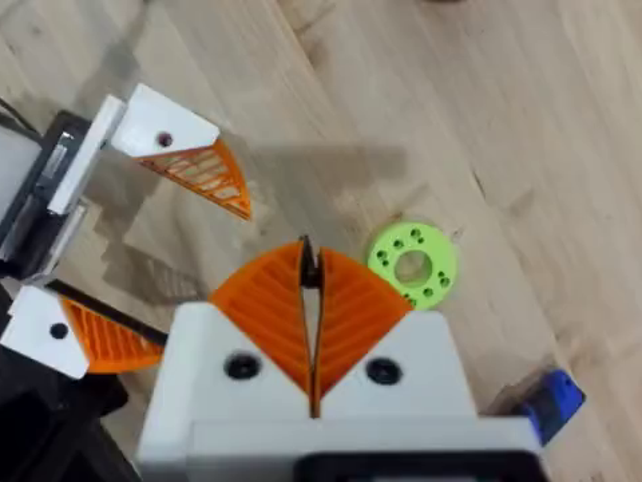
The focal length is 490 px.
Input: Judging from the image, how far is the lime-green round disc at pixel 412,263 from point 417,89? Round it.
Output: 17 centimeters.
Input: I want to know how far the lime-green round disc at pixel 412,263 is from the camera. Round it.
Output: 49 centimeters.
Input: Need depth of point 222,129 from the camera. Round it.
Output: 45 centimeters.
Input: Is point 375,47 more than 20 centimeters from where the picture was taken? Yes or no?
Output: Yes.
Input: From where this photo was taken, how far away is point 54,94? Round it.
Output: 43 centimeters.
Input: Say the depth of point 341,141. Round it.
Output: 47 centimeters.
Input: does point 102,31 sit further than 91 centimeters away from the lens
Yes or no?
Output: No.
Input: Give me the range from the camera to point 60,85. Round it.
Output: 43 centimeters.
